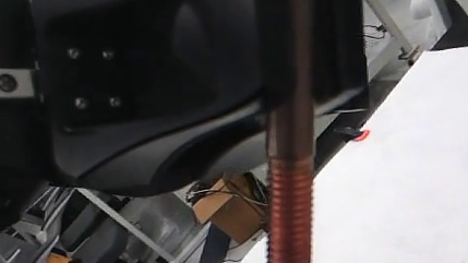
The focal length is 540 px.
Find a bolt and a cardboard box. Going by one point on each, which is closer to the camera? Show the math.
Bolt: at (7, 82), depth ≈ 14.8 cm
Cardboard box: at (230, 207), depth ≈ 234.5 cm
Depths: 14.8 < 234.5
Closer to the camera: bolt
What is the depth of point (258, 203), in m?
2.381
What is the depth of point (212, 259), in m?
2.635
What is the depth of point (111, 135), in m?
0.132
